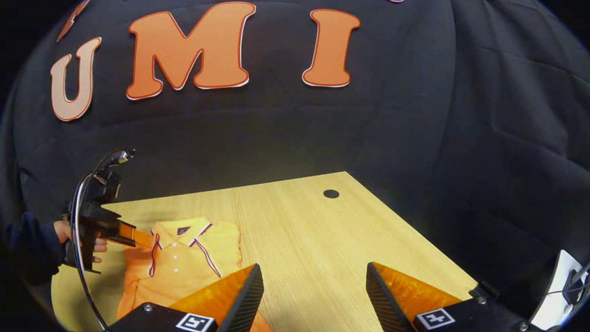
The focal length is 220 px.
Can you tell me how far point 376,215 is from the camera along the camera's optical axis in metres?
0.564

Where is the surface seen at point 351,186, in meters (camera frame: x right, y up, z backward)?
(0.199, -0.080, -0.738)

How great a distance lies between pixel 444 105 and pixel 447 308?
96.0 cm

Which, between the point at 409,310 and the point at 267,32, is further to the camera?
the point at 267,32

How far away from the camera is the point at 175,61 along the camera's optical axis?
1.420 feet

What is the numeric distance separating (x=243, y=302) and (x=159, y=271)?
407 mm

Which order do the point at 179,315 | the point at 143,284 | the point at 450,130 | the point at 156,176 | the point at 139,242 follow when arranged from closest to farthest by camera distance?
the point at 179,315, the point at 143,284, the point at 139,242, the point at 156,176, the point at 450,130

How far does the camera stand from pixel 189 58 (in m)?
0.443

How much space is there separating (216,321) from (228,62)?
1.930 ft

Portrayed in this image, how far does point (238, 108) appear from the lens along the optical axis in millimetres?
571

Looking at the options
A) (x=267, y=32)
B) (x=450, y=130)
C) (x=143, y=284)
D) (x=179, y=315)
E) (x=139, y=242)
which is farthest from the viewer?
(x=450, y=130)

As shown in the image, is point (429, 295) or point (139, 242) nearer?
point (429, 295)

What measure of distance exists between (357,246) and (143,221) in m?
0.609

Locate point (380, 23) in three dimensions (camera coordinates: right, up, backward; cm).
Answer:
(26.8, 54.5, -51.5)

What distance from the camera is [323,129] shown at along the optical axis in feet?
2.258

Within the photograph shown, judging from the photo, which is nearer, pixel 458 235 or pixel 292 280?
pixel 292 280

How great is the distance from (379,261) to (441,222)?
541 millimetres

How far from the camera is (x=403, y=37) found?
55.2 cm

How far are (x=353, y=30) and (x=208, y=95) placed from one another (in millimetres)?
482

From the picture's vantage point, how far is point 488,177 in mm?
527

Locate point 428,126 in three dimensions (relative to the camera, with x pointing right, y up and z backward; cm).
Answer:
(56.3, 20.0, -77.2)

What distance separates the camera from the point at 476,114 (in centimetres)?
55.9

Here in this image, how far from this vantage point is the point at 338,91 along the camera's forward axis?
2.047 ft
